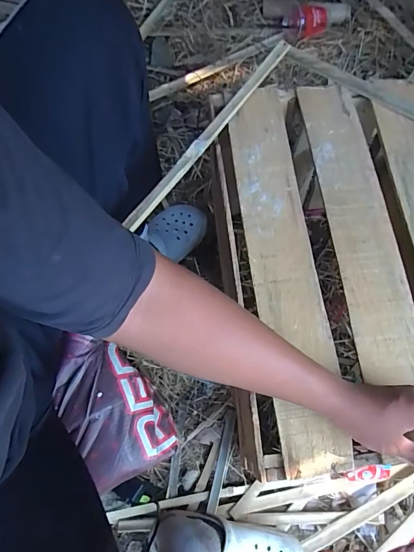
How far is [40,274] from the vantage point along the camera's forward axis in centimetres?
28.5

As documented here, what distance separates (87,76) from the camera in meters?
0.522

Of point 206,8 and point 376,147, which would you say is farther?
point 206,8

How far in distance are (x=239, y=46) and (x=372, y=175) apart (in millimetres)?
704

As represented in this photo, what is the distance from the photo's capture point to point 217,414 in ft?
2.519

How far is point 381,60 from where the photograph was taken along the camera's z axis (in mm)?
1088

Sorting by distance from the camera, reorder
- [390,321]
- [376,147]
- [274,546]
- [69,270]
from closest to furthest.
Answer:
[69,270] → [390,321] → [274,546] → [376,147]

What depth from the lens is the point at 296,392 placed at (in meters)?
0.386

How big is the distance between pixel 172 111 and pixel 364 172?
61.9 centimetres

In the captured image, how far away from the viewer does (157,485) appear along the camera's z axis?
0.736 metres

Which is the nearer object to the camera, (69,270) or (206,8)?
(69,270)

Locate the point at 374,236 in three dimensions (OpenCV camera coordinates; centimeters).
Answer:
(24.4, -5.6, 54.7)

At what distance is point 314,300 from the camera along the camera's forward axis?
50.9 cm

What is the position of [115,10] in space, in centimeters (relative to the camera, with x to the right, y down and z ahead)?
(-10.1, -29.9, 49.6)

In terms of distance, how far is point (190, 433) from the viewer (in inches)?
30.10

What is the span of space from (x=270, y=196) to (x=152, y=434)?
39.4 centimetres

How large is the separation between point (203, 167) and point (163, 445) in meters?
0.686

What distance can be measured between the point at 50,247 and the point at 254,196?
363mm

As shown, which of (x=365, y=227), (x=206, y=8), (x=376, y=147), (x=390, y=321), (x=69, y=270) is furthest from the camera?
(x=206, y=8)

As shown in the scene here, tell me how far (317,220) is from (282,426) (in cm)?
61.1

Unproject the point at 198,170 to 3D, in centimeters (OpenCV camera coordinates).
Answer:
(-1.6, -25.1, 99.1)

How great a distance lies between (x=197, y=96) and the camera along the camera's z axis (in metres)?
1.078
